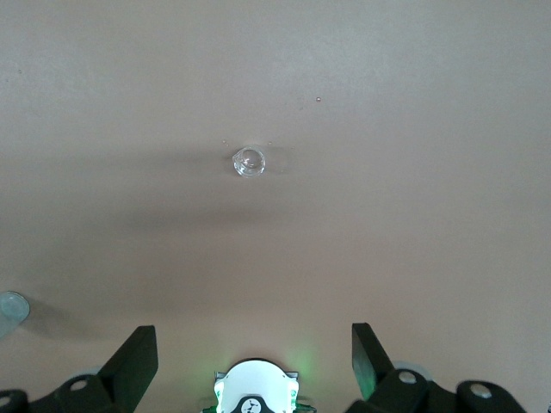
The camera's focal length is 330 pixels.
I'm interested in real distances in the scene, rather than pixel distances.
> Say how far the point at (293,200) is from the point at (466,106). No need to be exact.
348 mm
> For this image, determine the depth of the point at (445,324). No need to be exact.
719 mm
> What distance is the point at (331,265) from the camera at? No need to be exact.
675 mm
